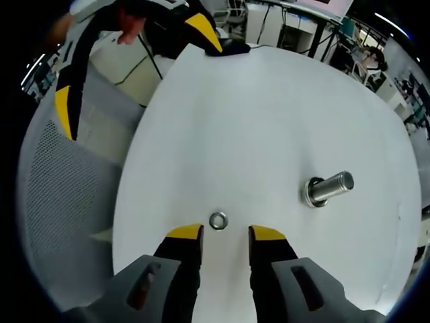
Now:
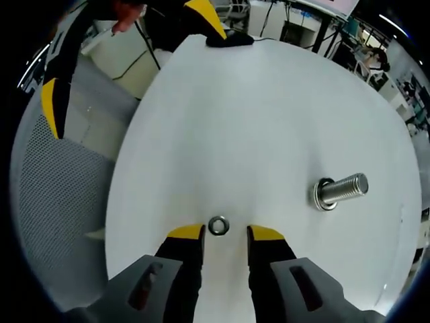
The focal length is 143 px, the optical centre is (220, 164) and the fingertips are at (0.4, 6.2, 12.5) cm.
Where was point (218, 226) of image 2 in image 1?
[218, 221]
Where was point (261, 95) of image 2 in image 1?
[257, 102]
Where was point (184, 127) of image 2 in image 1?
[186, 133]
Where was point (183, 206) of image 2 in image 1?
[185, 205]
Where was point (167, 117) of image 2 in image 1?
[171, 124]
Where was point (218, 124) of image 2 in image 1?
[216, 129]
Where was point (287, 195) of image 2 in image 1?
[280, 194]
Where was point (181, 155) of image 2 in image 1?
[183, 158]
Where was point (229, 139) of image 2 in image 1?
[226, 143]
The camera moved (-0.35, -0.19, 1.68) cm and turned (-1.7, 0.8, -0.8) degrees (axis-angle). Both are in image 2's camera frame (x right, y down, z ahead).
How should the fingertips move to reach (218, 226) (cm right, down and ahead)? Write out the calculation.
Same point in image 1: (218, 221)
Lens distortion: small
With the camera's turn undone = (218, 221) rotated by (1.7, -0.8, 0.8) degrees = (215, 216)
Shift in y = 216 - 226 = -10 px
Pixels from centre = 216 - 164 = 52 px
Depth = (focal length × move down - pixels from centre × move ahead) / shift = (143 × (-0.19) - 52 × 1.68) / (-10) = (-27.17 - 87.36) / (-10) = -114.53 / (-10) = 11.5 cm
Right of the camera ≈ -0.2 cm
Down from the camera ≈ 5.4 cm
Offset = (right, down, depth) - fingertips = (-0.2, 5.4, 11.5) - (0.4, 6.2, 12.5) = (-0.6, -0.8, -1.0) cm
Between the fingers? yes
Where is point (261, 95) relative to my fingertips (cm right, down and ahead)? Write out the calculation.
Same point in image 1: (257, 102)
Lens distortion: too large to triangulate
Estimated depth ≈ 17.8 cm
Right of the camera ≈ 5.8 cm
Down from the camera ≈ -9.6 cm
Offset = (right, down, depth) - fingertips = (5.8, -9.6, 17.8) - (0.4, 6.2, 12.5) = (5.4, -15.8, 5.3) cm
Between the fingers? no
